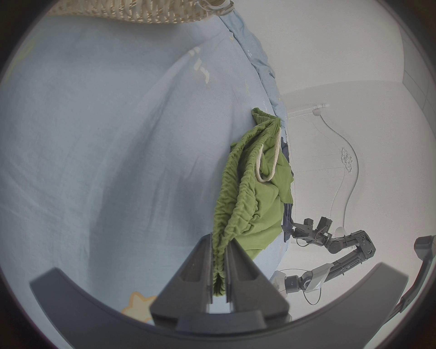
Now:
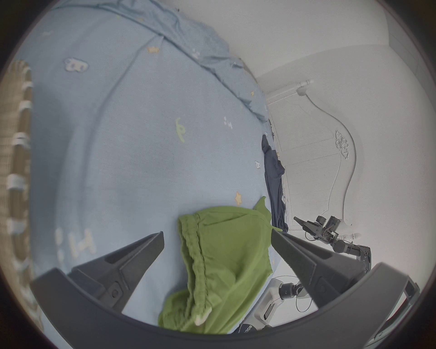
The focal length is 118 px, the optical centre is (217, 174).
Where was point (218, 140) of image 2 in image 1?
[261, 109]
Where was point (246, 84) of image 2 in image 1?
[276, 90]
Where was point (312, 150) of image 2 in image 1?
[320, 161]
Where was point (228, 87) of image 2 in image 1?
[264, 87]
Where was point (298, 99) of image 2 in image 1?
[312, 118]
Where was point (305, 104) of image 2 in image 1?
[318, 123]
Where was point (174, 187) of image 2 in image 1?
[246, 106]
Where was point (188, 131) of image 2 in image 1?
[249, 89]
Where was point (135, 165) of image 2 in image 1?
[231, 77]
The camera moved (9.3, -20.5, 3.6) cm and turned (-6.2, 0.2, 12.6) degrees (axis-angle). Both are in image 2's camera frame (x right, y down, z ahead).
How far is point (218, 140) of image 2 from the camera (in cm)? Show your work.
Match in image 1: (261, 109)
Lens distortion: too large to triangulate
Estimated depth ≈ 30.2 cm
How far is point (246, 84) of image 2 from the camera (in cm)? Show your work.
Match in image 1: (276, 90)
Lens distortion: too large to triangulate
Estimated depth ≈ 50.6 cm
